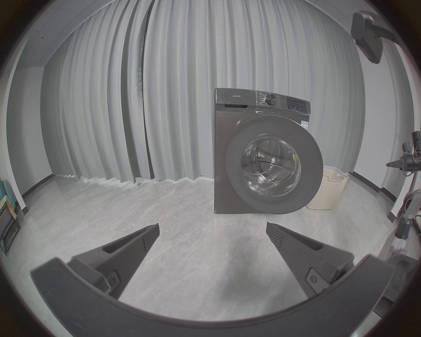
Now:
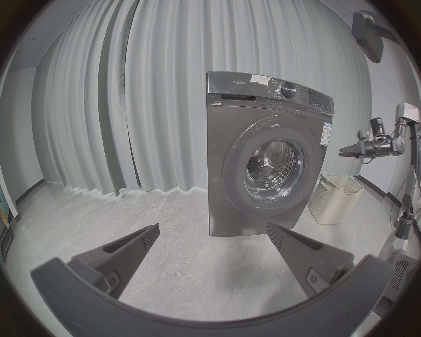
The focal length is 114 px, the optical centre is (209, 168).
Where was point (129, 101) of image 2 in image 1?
[147, 104]
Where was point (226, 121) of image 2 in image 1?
[227, 121]
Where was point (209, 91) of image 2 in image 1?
[216, 102]
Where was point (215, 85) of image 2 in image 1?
[221, 98]
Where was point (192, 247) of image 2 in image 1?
[200, 222]
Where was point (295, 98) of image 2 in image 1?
[276, 105]
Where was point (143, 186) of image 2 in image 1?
[156, 176]
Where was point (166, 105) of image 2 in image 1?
[178, 108]
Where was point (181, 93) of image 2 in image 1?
[191, 99]
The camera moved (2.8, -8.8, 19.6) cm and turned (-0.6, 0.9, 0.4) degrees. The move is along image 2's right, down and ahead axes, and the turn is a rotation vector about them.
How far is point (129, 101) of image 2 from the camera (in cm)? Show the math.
In image 1: (147, 104)
Lens distortion: too large to triangulate
Estimated depth ≈ 76.2 cm
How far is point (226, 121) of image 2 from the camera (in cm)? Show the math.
In image 1: (227, 121)
Lens distortion: small
With the camera's turn undone = (227, 121) rotated by (0.6, -0.9, -0.4) degrees = (225, 120)
Shift in x = 225 − 226 = -1 px, too small to triangulate
Estimated depth ≈ 38.5 cm
